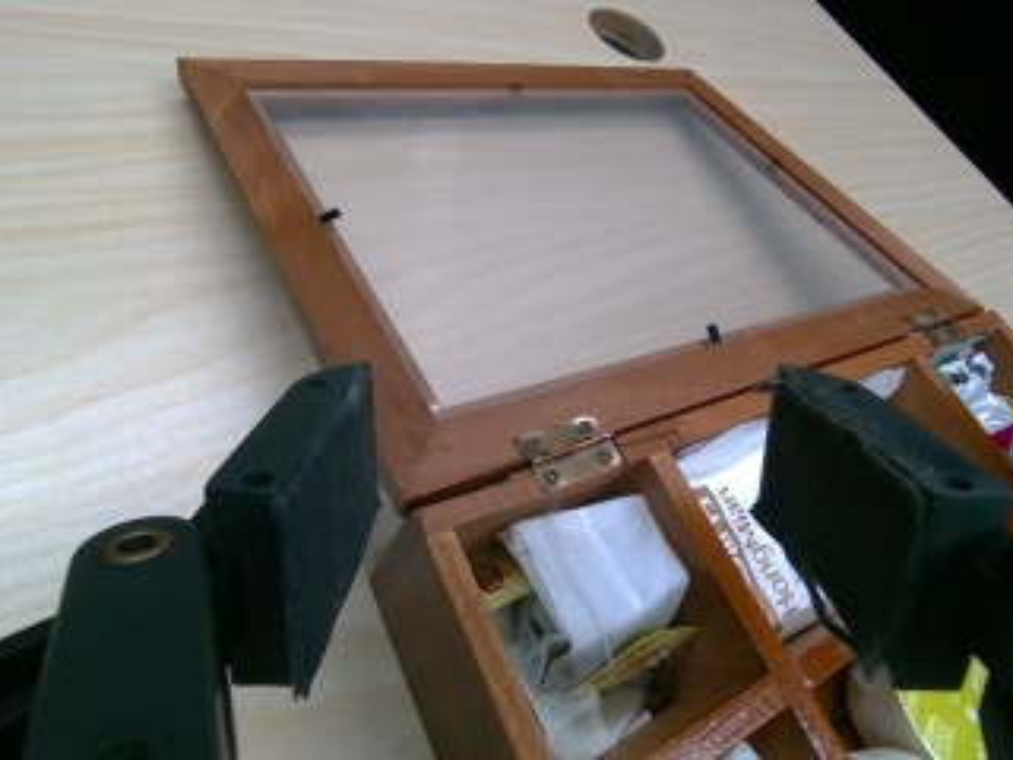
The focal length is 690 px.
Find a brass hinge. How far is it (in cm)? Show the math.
Pixel: (568, 451)
Endpoints: (560, 425), (578, 479)
Size in pixels = √((578 - 560)² + (479 - 425)²) = 57 px
True size ≈ 1.5 cm
Distance from the camera = focal length · true size / size in pixels = 690 · 1.5 / 57 = 18.2 cm
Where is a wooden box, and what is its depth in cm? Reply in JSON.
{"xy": [555, 239], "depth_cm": 28.2}
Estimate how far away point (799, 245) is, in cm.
34.8
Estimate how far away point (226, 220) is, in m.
0.228
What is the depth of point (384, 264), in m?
0.242
